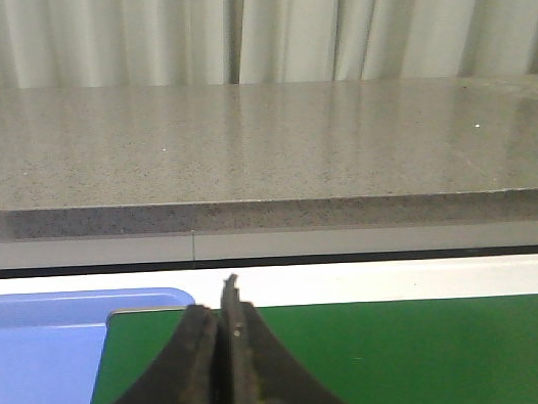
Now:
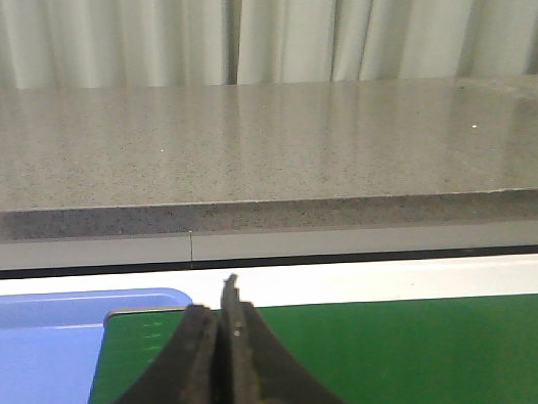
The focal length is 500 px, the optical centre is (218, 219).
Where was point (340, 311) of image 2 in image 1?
[342, 311]
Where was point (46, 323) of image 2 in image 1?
[48, 323]
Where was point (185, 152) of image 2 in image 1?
[187, 152]
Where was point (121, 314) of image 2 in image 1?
[123, 313]
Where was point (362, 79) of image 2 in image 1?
[364, 78]
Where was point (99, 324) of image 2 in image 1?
[102, 324]
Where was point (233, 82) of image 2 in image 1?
[235, 81]
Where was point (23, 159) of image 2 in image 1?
[24, 158]
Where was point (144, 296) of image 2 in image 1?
[146, 295]
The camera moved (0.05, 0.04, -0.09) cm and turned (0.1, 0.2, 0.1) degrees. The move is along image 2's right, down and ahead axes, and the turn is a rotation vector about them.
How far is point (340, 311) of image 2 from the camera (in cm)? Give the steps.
In image 1: (342, 311)
Lens distortion: small
Corrected for the turn = (342, 311) rotated by (-0.1, -0.2, -0.1) degrees = (340, 312)
Disparity in y = 312 - 311 = 1 px, too small to triangulate
Depth: about 44.8 cm
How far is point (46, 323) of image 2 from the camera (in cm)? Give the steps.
In image 1: (48, 323)
Lens distortion: small
Corrected for the turn = (48, 323) rotated by (-0.1, -0.2, -0.1) degrees = (46, 324)
Disparity in y = 324 - 323 = 1 px, too small to triangulate
Depth: about 53.6 cm
